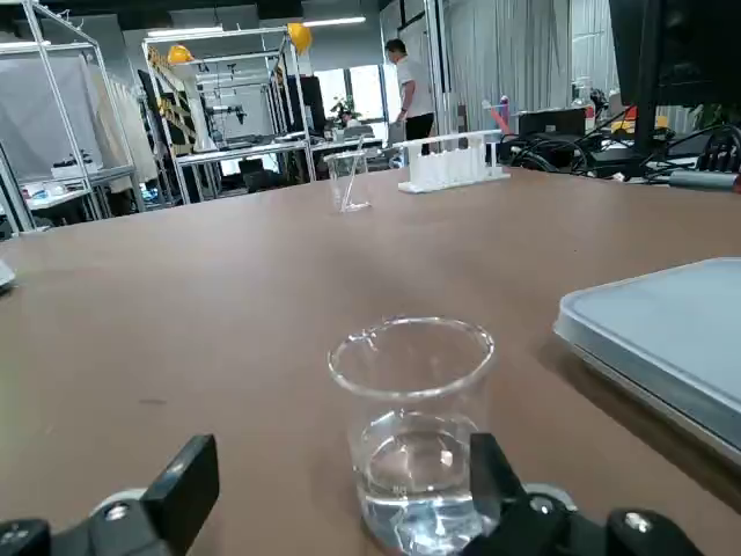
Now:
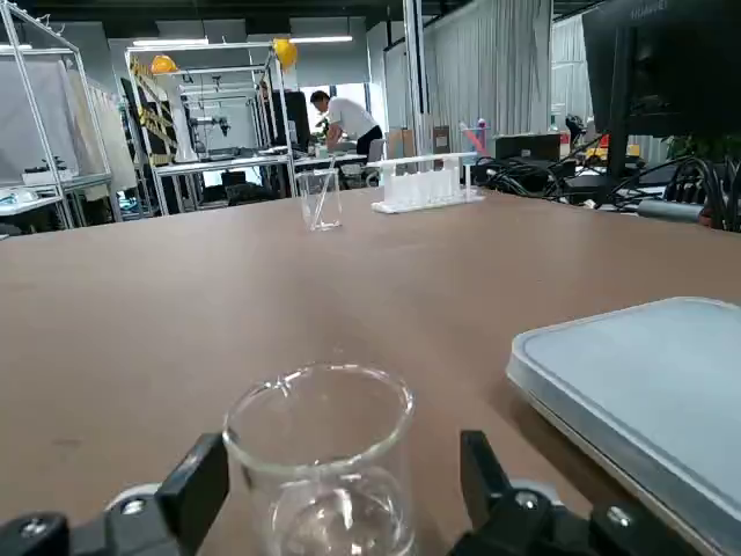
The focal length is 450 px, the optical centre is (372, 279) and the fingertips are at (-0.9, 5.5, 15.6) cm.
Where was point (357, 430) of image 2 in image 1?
[436, 370]
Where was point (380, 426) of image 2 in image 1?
[458, 369]
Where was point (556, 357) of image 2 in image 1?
[605, 312]
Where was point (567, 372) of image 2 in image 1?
[618, 325]
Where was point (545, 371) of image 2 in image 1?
[596, 325]
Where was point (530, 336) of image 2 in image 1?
[578, 295]
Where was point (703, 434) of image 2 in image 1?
out of view
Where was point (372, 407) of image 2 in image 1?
[449, 352]
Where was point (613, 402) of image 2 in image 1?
[667, 350]
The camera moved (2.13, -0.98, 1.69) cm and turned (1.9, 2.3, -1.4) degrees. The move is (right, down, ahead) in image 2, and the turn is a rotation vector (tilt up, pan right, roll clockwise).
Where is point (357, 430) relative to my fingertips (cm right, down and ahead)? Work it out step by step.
In image 1: (436, 370)
Lens distortion: small
Corrected for the turn = (436, 370) rotated by (-1.9, -2.3, 1.4) degrees = (416, 386)
Disparity in x = 416 - 357 = 59 px
Pixels from centre = 416 - 372 = 44 px
Depth = (focal length × move right - pixels from centre × move ahead) / disparity = (450 × 2.13 - 44 × 1.69) / 59 = (958.5 - 74.36) / 59 = 884.14 / 59 = 15.0 cm
Right of the camera = (x - centre x) × depth / focal length = (357 - 372) × 15.0 / 450 = -0.5 cm
Down from the camera = (y - centre y) × depth / focal length = (430 - 279) × 15.0 / 450 = 5.0 cm
Offset = (right, down, depth) - fingertips = (-0.5, 5.0, 15.0) - (-0.9, 5.5, 15.6) = (0.4, -0.5, -0.6) cm
Would the fingertips close on that exact spot? yes
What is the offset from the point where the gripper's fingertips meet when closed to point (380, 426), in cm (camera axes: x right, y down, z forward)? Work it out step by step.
In image 1: (458, 369)
Lens distortion: small
Corrected for the turn = (458, 369) rotated by (-1.9, -2.3, 1.4) degrees = (438, 386)
Disparity in x = 438 - 380 = 58 px
Pixels from centre = 438 - 372 = 66 px
Depth = (focal length × move right - pixels from centre × move ahead) / disparity = (450 × 2.13 - 66 × 1.69) / 58 = (958.5 - 111.54) / 58 = 846.96 / 58 = 14.6 cm
Right of the camera = (x - centre x) × depth / focal length = (380 - 372) × 14.6 / 450 = 0.3 cm
Down from the camera = (y - centre y) × depth / focal length = (426 - 279) × 14.6 / 450 = 4.8 cm
Offset = (right, down, depth) - fingertips = (0.3, 4.8, 14.6) - (-0.9, 5.5, 15.6) = (1.2, -0.7, -1.0) cm
Would the fingertips close on that exact spot? yes
